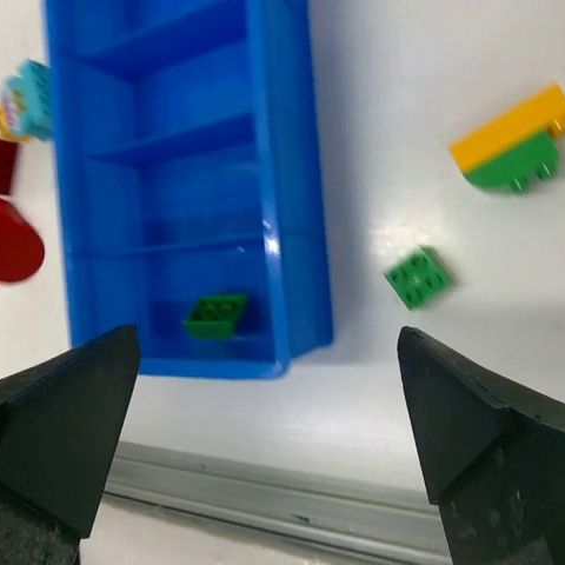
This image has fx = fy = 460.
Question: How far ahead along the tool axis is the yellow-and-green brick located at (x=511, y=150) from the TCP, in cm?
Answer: 14.3 cm

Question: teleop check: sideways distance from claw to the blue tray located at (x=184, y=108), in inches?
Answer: left by 3.3 in

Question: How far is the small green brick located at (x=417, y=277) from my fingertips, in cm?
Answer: 17.8 cm

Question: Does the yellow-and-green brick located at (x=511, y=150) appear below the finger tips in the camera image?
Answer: no

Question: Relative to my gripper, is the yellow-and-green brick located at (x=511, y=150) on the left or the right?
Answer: right

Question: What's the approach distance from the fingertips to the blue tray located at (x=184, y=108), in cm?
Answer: 29.0 cm

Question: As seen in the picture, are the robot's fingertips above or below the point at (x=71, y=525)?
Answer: above

